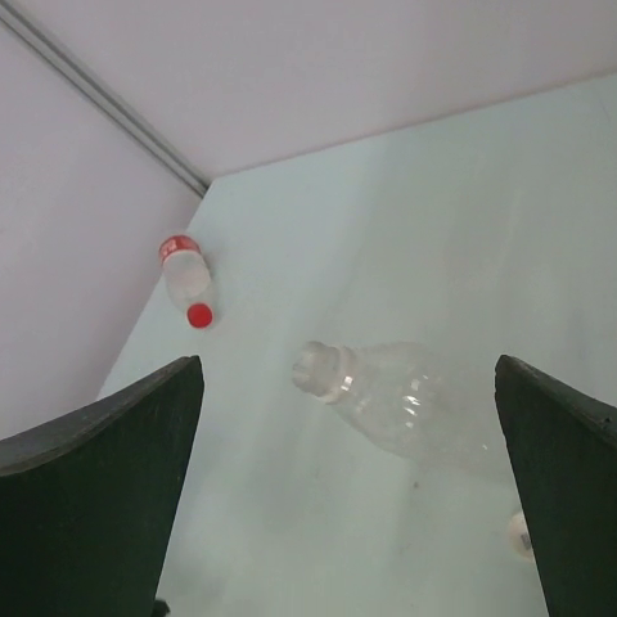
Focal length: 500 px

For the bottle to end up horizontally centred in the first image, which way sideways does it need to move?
Right
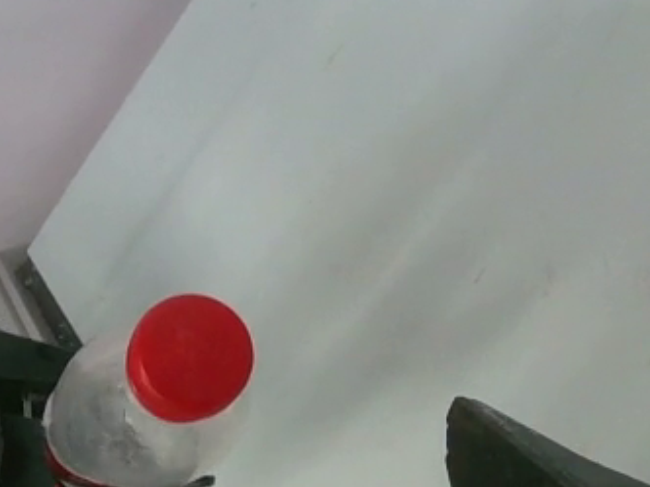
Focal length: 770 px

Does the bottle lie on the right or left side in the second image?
Left
